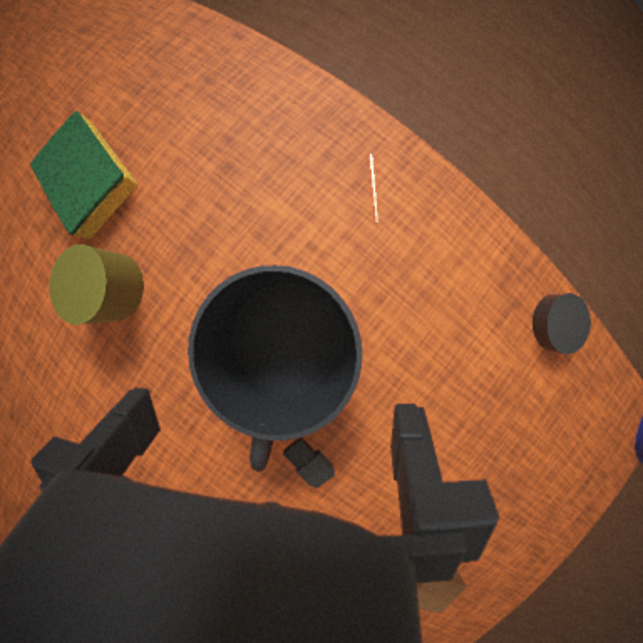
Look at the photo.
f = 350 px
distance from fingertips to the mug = 14.0 cm.
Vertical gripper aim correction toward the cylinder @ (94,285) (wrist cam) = Up.
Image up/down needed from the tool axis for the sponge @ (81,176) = Up.
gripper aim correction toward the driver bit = Right: 4.4 cm, up: 7.7 cm.
